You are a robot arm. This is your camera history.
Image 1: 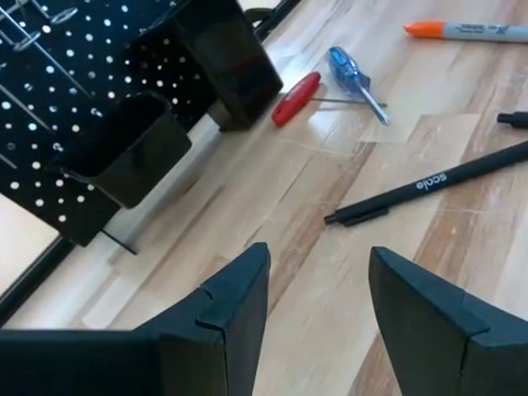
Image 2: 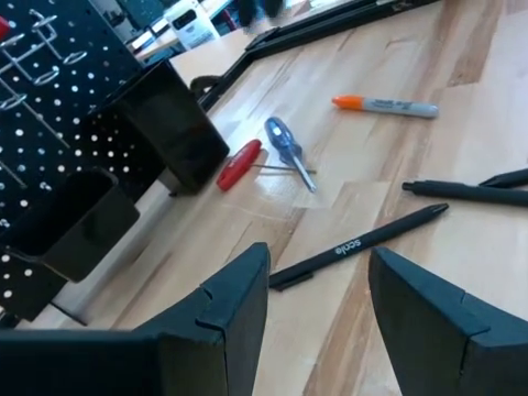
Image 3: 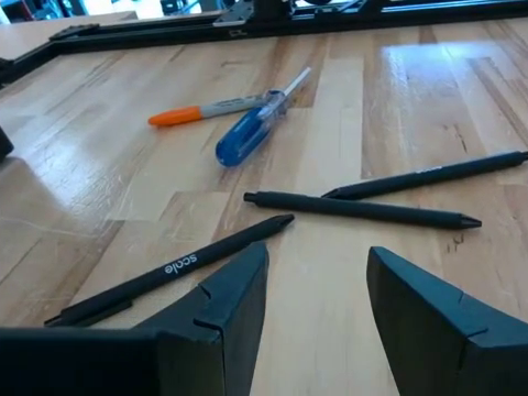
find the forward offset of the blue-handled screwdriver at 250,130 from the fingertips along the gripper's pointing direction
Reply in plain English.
19.4cm or so.
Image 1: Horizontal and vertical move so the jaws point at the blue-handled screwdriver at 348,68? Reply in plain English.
Move 4.9cm to the right and 5.8cm up.
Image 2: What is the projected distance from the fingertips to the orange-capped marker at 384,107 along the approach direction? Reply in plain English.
27.1cm more.
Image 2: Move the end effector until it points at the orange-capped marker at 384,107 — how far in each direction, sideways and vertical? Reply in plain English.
The move is 8.7cm to the right and 2.2cm up.
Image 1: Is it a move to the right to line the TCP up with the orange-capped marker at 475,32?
Yep.
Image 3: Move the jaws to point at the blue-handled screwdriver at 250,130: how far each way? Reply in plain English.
That's 4.0cm to the left and 1.1cm up.
